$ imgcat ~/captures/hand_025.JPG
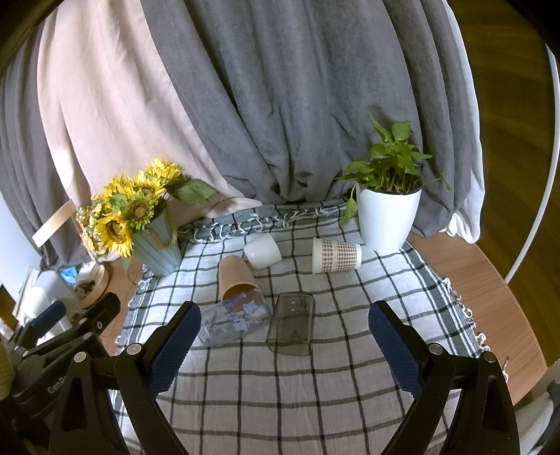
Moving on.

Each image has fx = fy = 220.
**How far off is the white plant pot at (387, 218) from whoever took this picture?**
387 millimeters

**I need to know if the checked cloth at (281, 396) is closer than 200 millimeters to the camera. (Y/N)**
N

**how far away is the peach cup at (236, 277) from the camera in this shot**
378 millimeters

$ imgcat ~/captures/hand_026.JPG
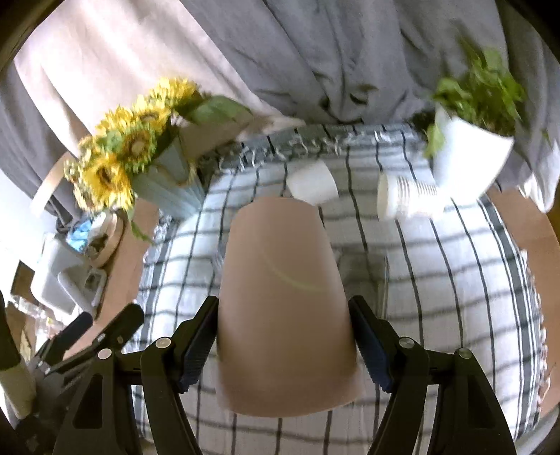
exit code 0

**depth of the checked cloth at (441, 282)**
230 millimeters

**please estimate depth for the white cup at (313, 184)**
320 millimeters

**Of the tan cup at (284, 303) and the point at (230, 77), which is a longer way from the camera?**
the point at (230, 77)

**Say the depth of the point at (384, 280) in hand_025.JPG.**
389 millimeters

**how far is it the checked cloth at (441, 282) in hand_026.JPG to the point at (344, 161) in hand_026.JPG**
282 millimeters

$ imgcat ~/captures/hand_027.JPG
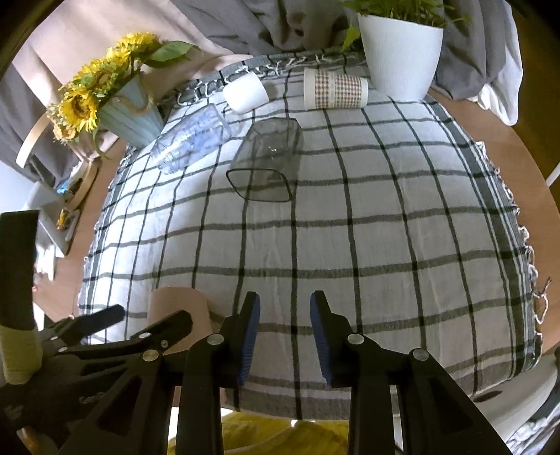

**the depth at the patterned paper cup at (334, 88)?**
263 millimeters

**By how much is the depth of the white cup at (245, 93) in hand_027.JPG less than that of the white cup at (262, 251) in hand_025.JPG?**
132 millimeters

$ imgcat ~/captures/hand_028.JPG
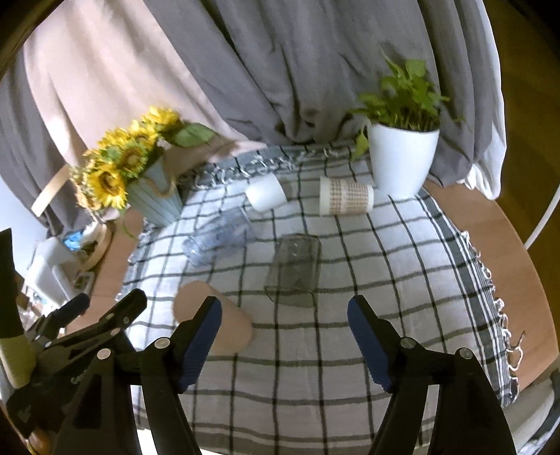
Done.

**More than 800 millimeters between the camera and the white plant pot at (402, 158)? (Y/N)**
N

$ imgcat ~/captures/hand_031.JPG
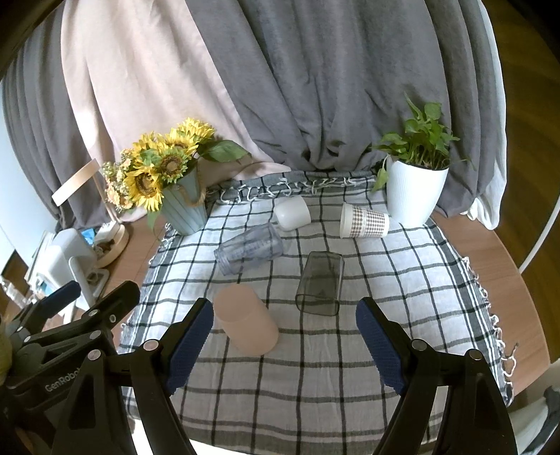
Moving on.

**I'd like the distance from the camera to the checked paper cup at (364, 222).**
401 millimeters

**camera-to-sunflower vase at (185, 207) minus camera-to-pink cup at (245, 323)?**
249 millimeters

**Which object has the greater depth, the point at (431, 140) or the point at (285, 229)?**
the point at (285, 229)

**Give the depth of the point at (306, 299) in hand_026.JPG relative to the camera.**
81 millimeters

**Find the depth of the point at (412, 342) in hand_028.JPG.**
66 millimeters

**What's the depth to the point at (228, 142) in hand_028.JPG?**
572 millimeters

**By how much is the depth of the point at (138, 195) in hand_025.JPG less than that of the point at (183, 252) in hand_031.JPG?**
132 millimeters

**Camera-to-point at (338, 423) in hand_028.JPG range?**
175 millimeters

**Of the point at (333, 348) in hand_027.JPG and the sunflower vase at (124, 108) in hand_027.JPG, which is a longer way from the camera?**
the sunflower vase at (124, 108) in hand_027.JPG

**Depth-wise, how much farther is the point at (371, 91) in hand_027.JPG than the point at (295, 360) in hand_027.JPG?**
144 millimeters

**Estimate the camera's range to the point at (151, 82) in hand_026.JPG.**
328 millimeters

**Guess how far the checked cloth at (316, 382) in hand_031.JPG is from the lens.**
245 millimeters

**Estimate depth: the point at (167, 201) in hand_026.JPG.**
382 millimeters

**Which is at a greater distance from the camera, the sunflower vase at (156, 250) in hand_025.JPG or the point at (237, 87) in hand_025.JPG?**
the sunflower vase at (156, 250) in hand_025.JPG

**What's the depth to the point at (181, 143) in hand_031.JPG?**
413 millimeters

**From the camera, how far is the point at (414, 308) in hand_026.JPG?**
226 millimeters

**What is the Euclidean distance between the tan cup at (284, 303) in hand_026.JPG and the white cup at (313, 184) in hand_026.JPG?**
263 millimeters

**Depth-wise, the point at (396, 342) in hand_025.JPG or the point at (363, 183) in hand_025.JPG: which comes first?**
the point at (396, 342) in hand_025.JPG

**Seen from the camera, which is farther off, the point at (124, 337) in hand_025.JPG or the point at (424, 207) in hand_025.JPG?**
the point at (424, 207) in hand_025.JPG

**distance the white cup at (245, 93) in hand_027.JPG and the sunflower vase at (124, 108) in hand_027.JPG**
260 millimeters

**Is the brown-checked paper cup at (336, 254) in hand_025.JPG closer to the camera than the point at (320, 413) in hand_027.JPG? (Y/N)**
N

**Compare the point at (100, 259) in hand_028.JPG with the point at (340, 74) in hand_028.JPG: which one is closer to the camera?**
the point at (340, 74) in hand_028.JPG

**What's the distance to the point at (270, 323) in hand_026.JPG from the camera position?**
75 millimeters

